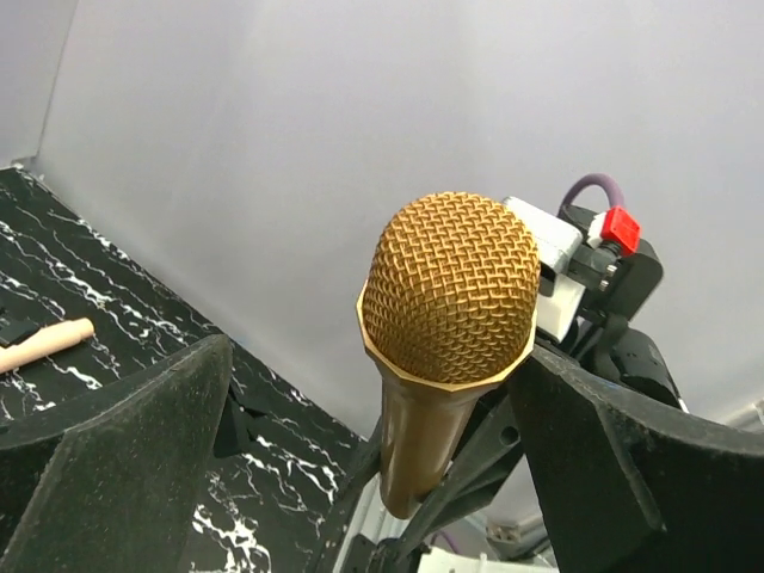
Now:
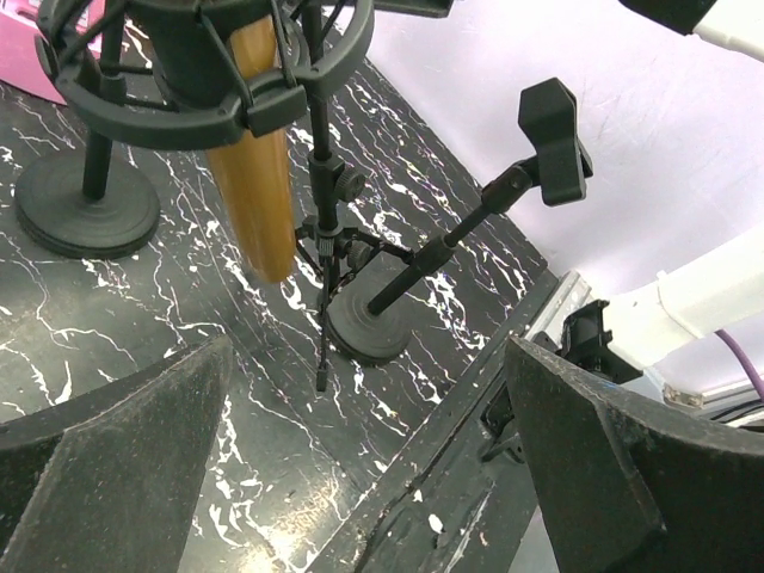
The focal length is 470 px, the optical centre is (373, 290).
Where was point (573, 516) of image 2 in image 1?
on the gripper
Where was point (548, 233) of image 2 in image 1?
[354, 406]
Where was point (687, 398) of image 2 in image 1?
[507, 532]
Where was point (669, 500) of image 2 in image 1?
on the gripper
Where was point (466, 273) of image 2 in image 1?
[268, 503]
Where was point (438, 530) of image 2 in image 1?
out of view
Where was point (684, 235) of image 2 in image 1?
hidden
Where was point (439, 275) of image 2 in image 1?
[237, 522]
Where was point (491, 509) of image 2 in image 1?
out of view
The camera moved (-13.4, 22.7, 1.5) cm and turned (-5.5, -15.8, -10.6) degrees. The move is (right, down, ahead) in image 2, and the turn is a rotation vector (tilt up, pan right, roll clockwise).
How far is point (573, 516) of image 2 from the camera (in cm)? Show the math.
Match in image 1: it moves with the camera, so can't triangulate
Estimated depth ~ 10.1 cm
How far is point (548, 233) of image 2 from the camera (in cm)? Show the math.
Match in image 1: (354, 406)
Lens distortion: small
With the camera's turn undone = (354, 406) rotated by (5.5, 15.8, 10.6) degrees = (467, 368)
Shift in y = 368 - 233 = 135 px
Pixels from centre = 368 - 290 = 78 px
Depth = (focal length * move down - pixels from centre * move ahead) / shift = (470 * 22.7 - 78 * 1.5) / 135 = (10669 - 117) / 135 = 10552 / 135 = 78.2 cm
